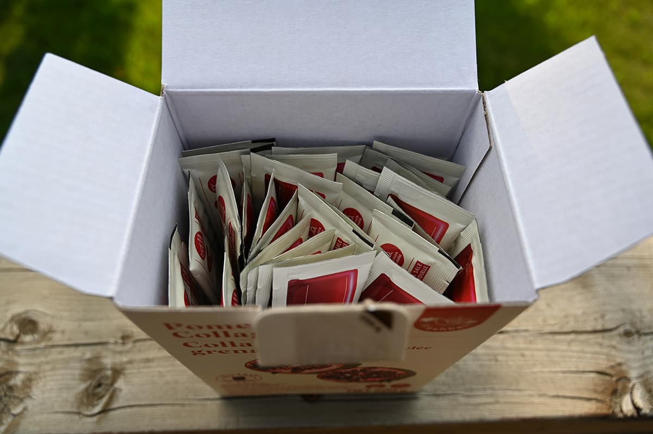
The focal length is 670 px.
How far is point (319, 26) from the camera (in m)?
0.25
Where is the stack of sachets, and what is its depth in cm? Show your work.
Position in the image: (322, 228)
Edges: (176, 230), (476, 233)
Span in pixels = √((476 − 176)² + (233 − 230)²) = 300 px
Physical span ≈ 11.7 cm
Depth = focal length × physical span / span in pixels = 670 × 11.7 / 300 = 26.1 cm
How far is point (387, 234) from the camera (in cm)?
26.2
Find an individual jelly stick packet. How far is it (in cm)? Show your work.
Position in the image: (201, 248)
Edges: (189, 178), (211, 303)
Span in pixels = √((211 − 189)² + (303 − 178)²) = 127 px
Physical span ≈ 4.9 cm
Depth = focal length × physical span / span in pixels = 670 × 4.9 / 127 = 25.9 cm
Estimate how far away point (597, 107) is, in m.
0.21
